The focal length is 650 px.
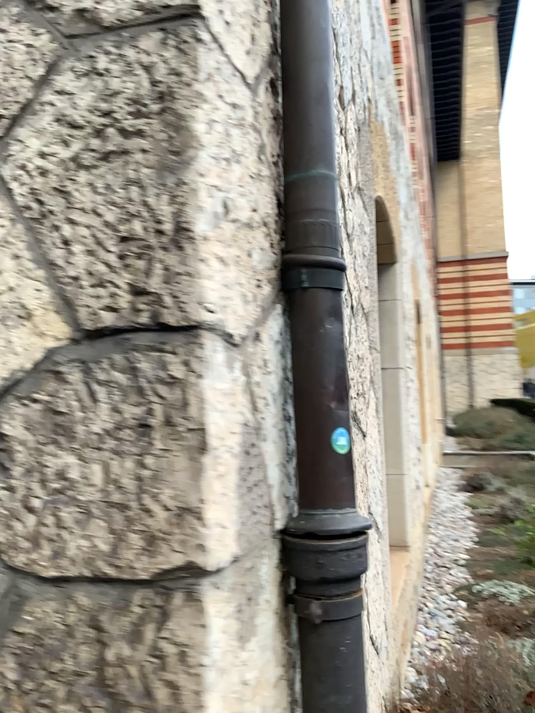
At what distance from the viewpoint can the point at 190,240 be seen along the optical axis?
2.80 feet

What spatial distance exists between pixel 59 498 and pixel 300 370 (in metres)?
0.46

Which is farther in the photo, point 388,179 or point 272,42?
point 388,179

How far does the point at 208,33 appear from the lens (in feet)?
2.92

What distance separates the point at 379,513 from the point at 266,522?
1649 millimetres

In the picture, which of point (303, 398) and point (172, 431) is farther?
point (303, 398)

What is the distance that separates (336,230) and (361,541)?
54 cm

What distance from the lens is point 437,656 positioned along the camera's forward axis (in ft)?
7.97

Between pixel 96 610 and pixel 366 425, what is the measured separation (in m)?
1.74

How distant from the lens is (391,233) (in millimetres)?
3706

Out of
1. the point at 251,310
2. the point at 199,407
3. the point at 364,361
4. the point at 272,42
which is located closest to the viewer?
the point at 199,407

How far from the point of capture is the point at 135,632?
0.83 m

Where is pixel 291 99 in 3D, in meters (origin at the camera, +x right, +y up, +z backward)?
(0.04, 0.47, -1.19)

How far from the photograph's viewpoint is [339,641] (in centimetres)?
107

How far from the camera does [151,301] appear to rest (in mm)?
847

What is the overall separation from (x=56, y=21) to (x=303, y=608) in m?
0.98

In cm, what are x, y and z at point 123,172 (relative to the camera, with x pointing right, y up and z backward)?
(-19, 25, -88)

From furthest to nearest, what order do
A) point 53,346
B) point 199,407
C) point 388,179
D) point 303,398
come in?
point 388,179 → point 303,398 → point 53,346 → point 199,407

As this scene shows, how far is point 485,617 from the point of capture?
2609 mm

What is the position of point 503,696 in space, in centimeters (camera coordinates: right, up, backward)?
(75, -107, -208)

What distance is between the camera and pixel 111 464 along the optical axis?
33.3 inches

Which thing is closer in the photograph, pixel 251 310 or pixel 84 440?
pixel 84 440

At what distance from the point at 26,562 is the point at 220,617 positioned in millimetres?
273
